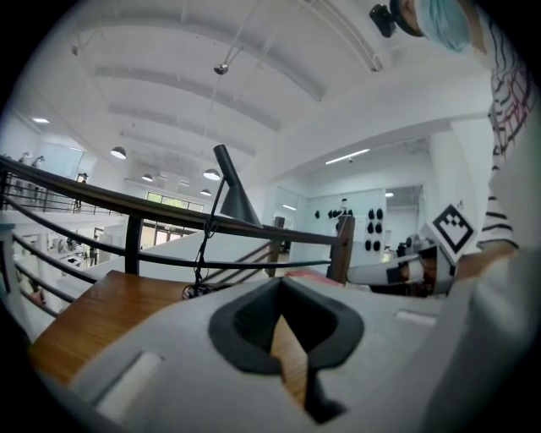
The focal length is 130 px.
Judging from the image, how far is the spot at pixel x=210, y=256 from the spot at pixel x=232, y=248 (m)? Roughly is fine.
0.4 m
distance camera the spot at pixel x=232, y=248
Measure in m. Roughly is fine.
2.1 m
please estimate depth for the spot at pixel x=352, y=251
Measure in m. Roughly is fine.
2.9 m
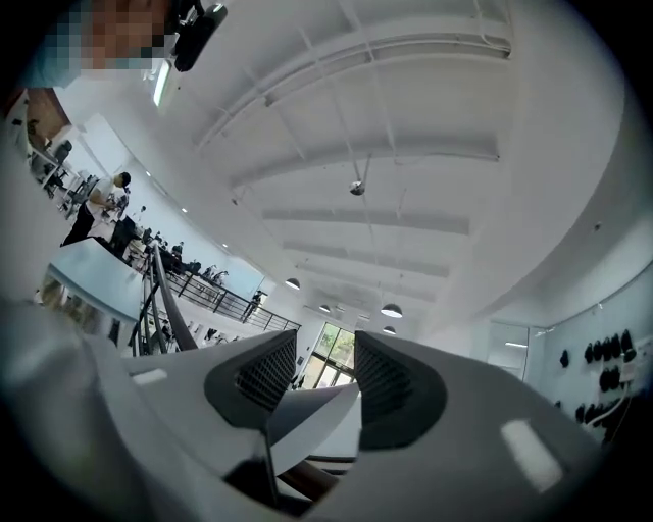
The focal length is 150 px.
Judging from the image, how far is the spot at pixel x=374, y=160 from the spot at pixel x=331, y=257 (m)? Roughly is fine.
3.4 m
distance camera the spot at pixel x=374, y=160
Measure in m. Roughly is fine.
2.0 m
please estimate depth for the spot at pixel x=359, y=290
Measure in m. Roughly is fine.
6.1 m
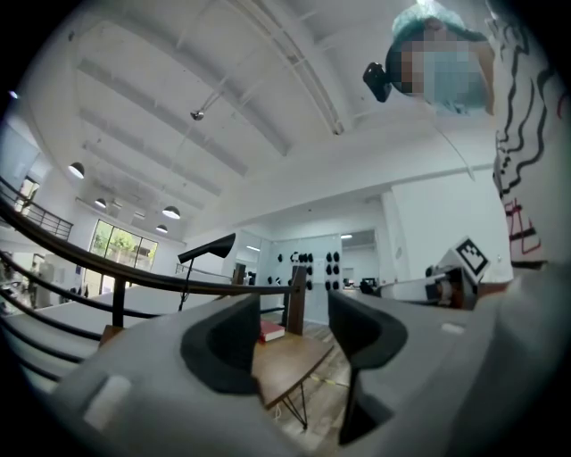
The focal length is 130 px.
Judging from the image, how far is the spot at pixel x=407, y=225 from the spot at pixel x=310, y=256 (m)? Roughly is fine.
2.9 m
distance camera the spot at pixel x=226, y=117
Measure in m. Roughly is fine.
2.1 m
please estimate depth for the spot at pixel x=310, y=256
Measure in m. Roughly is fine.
3.9 m
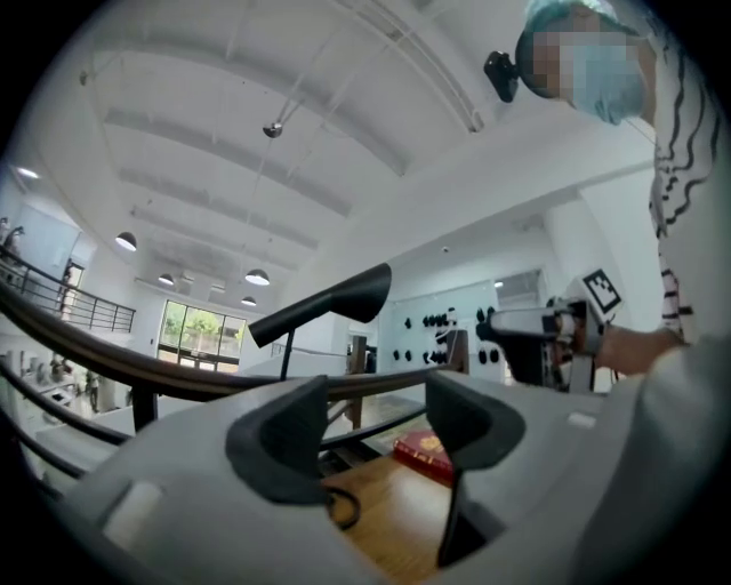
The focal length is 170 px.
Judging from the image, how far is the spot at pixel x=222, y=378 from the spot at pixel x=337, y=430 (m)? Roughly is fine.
2.1 m
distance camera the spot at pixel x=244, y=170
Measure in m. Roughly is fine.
2.3 m
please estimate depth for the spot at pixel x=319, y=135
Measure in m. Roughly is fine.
1.9 m
